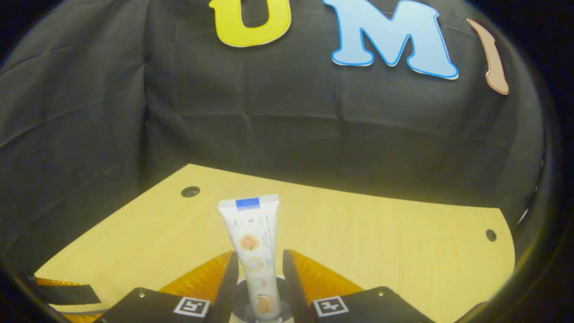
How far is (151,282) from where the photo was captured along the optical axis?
0.190 metres

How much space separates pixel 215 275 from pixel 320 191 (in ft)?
1.376

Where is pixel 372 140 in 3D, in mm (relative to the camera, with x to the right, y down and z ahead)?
(234, -66, 492)

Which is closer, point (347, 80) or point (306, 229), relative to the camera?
point (306, 229)

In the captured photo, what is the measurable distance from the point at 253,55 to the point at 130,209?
600 millimetres

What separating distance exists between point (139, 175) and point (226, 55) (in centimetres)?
66.1

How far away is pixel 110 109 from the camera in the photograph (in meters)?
0.484

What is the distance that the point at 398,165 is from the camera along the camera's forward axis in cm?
48.4

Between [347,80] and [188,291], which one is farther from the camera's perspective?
[347,80]

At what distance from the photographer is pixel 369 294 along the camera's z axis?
69 mm

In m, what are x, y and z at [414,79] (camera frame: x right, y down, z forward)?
(0.338, -0.239, 0.379)

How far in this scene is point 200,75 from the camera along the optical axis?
0.557m

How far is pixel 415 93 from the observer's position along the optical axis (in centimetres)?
39.3

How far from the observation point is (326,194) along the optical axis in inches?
18.93

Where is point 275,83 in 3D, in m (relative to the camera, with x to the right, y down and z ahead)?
(-0.028, -0.257, 0.522)

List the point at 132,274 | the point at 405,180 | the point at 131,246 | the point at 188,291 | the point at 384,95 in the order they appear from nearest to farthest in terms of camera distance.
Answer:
the point at 188,291
the point at 132,274
the point at 131,246
the point at 384,95
the point at 405,180

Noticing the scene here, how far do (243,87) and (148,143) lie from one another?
51.0 centimetres

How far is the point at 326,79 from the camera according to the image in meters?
0.477

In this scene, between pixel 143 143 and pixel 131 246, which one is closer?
pixel 131 246

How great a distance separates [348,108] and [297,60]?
20.8 cm

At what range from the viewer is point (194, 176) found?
548 millimetres

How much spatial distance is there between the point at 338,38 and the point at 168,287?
0.616m

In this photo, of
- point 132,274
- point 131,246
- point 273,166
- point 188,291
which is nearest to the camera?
point 188,291
